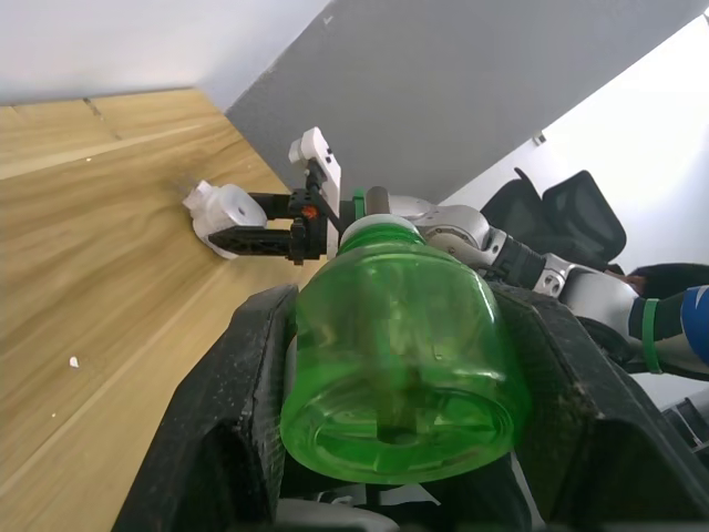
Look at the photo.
What's the grasp width for the green liquid bottle? Round it. Answer: 4 cm
How far away does the green liquid bottle sit from the point where this was shot? Round it. Answer: 7 cm
